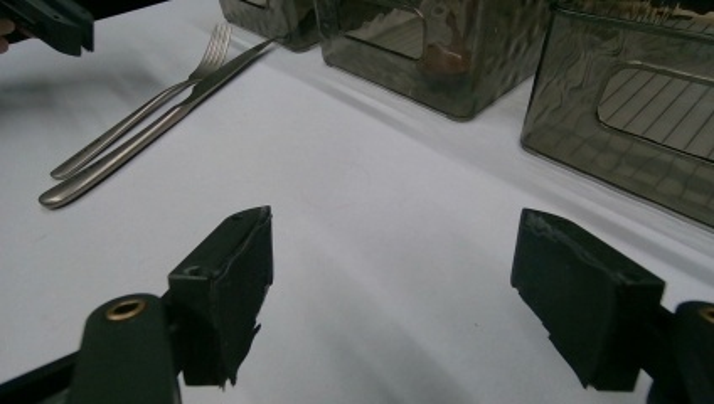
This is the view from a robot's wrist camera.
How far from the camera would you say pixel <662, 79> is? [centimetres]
~25.0 cm

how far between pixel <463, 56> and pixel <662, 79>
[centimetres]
~15.6 cm

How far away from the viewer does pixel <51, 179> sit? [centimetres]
~23.8 cm

